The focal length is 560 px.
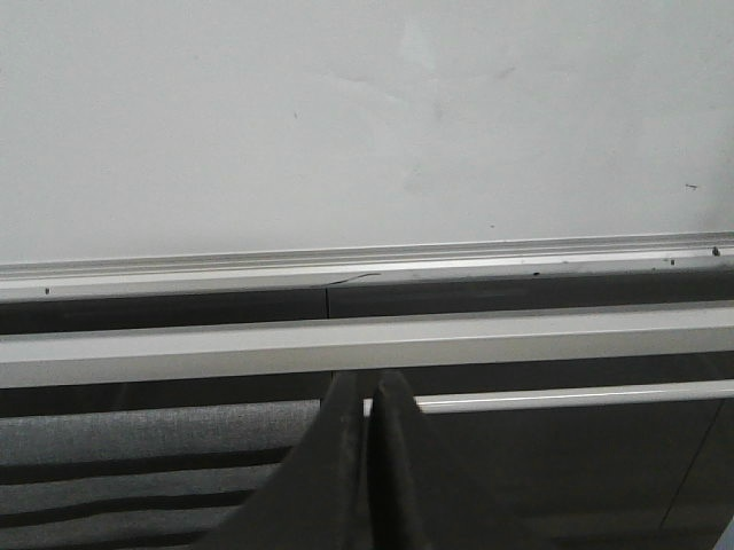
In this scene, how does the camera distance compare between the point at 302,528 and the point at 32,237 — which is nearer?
the point at 302,528

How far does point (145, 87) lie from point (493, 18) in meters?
0.129

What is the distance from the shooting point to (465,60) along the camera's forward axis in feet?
0.690

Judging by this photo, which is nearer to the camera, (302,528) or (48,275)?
(302,528)

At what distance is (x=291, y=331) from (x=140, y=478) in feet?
0.448

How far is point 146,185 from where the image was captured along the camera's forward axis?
23.3cm

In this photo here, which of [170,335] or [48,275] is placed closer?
[48,275]

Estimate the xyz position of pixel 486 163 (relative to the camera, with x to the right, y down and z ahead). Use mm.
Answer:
(49, -37, 235)

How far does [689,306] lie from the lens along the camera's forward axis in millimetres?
295

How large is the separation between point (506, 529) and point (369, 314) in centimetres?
22.3

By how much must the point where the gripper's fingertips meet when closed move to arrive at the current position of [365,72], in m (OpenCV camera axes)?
(-0.001, -0.100, 0.095)

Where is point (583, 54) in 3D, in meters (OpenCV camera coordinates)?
(0.080, -0.073, 0.211)

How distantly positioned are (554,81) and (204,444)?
10.22 inches

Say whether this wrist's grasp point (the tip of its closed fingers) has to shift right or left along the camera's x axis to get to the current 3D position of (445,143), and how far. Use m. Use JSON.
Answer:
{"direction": "right", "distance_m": 0.032}

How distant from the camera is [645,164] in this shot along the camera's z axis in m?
0.239

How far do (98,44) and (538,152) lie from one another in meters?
0.172

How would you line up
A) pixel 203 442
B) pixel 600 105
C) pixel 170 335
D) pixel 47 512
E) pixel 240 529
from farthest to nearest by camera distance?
pixel 47 512 > pixel 203 442 > pixel 170 335 > pixel 600 105 > pixel 240 529

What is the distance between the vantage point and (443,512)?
0.068 m

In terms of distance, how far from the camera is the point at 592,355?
300mm

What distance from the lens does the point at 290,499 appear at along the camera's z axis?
0.070 meters

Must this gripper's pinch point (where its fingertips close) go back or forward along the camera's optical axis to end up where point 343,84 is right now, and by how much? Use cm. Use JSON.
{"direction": "forward", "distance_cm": 9.7}

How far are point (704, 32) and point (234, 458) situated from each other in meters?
0.308

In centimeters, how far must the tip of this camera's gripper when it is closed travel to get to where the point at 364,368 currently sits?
18.2

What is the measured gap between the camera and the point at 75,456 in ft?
1.042

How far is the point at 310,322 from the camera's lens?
287mm

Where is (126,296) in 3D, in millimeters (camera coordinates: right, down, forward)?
(-110, 20, 261)

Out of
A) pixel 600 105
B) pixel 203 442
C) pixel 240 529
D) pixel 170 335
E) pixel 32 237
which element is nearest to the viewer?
pixel 240 529
